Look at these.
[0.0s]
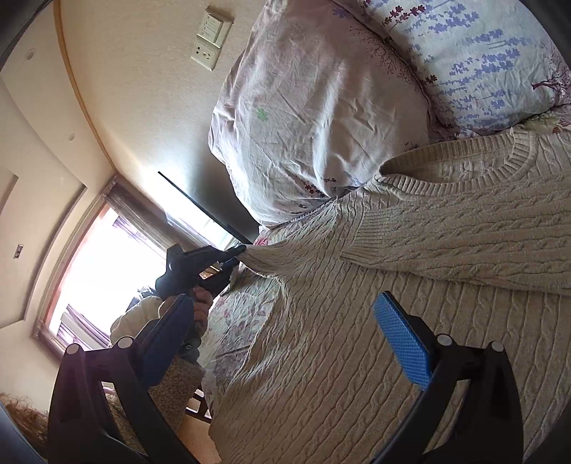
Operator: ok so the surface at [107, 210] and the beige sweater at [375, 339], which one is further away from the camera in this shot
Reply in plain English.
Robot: The surface at [107, 210], I'd say.
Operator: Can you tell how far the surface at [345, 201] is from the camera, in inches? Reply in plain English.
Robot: Somewhere near 13.4 in.
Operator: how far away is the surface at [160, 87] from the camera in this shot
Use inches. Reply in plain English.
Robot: Somewhere near 22.8 in.
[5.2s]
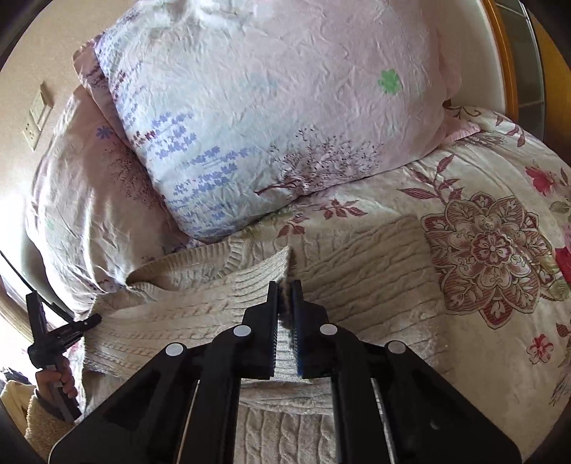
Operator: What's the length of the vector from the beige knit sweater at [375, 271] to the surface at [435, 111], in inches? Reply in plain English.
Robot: My estimate is 7.8 in.
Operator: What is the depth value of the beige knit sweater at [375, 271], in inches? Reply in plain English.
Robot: About 5.5 in from the camera.
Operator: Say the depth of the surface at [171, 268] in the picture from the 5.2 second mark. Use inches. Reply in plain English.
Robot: I'd say 11.0 in.
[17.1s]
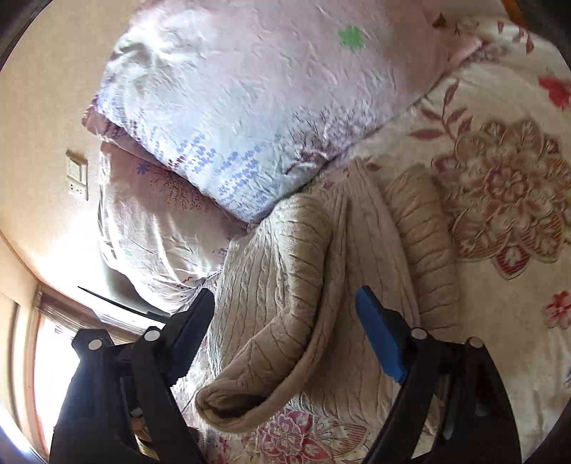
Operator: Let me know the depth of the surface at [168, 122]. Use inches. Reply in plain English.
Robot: That's 8.4 in.
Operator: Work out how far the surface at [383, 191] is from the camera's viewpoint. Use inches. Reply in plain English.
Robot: Its depth is about 6.3 in.
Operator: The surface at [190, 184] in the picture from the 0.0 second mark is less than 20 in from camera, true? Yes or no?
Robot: no
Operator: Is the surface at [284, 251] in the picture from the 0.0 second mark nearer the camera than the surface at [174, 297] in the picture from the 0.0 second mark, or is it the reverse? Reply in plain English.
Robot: The surface at [174, 297] in the picture from the 0.0 second mark is closest.
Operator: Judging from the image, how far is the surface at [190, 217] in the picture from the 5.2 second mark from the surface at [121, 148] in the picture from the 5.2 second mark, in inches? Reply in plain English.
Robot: The distance is about 5.9 in.
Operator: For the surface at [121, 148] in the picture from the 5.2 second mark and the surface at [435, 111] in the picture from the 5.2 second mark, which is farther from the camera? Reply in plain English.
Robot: Probably the surface at [121, 148] in the picture from the 5.2 second mark.
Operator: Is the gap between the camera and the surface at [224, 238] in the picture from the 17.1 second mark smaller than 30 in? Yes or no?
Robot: yes
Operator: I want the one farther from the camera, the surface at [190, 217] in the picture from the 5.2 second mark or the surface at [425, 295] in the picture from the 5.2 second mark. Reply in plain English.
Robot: the surface at [190, 217] in the picture from the 5.2 second mark
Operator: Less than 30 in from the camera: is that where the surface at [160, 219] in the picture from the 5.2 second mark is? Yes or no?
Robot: yes
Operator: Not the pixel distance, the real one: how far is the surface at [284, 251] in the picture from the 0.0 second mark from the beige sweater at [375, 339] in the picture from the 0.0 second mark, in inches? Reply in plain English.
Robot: Best guess: 11.2 in.
